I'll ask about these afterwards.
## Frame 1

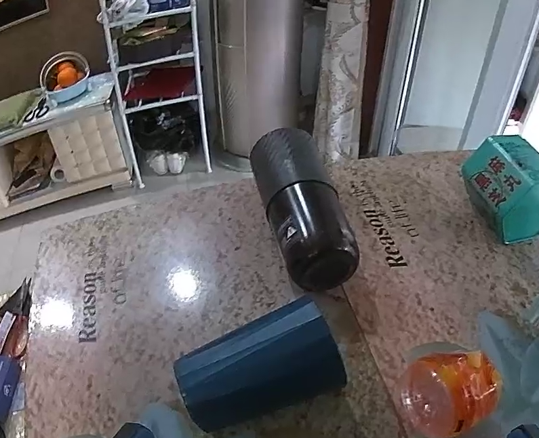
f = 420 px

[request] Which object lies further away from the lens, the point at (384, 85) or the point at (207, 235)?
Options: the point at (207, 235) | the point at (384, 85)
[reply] the point at (384, 85)
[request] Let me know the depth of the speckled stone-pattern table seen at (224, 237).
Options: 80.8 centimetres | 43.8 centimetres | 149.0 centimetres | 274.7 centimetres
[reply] 43.8 centimetres
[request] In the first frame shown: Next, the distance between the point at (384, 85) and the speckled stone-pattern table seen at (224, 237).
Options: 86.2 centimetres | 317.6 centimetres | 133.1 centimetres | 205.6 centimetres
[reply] 133.1 centimetres
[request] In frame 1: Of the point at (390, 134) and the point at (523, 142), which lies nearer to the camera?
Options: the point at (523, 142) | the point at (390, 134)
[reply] the point at (523, 142)
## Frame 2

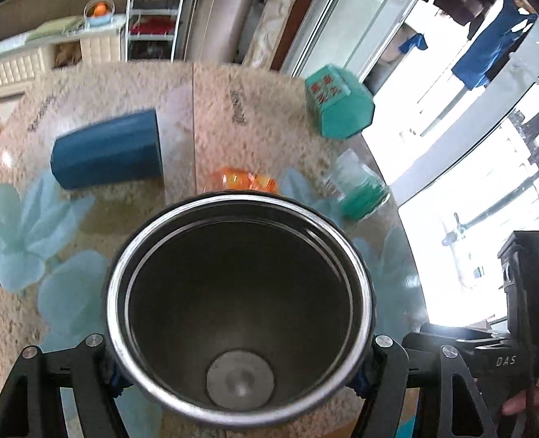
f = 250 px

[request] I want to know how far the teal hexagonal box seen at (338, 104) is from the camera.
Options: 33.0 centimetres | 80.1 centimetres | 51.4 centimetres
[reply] 33.0 centimetres
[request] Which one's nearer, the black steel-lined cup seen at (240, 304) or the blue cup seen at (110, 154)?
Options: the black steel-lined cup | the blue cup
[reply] the black steel-lined cup
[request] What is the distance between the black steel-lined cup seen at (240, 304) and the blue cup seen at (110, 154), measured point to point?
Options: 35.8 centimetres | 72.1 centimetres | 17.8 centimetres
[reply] 17.8 centimetres
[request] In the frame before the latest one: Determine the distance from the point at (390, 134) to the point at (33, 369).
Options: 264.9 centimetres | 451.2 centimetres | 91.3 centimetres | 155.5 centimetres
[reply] 155.5 centimetres
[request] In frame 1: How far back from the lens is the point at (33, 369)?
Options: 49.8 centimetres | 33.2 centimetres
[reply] 33.2 centimetres
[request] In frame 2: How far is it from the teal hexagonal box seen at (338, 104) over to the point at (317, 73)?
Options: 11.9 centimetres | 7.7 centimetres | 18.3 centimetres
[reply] 7.7 centimetres
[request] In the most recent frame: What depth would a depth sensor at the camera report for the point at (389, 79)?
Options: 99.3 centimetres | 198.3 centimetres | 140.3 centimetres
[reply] 140.3 centimetres
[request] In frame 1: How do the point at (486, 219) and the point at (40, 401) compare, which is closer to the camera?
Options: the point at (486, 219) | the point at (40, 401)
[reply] the point at (40, 401)
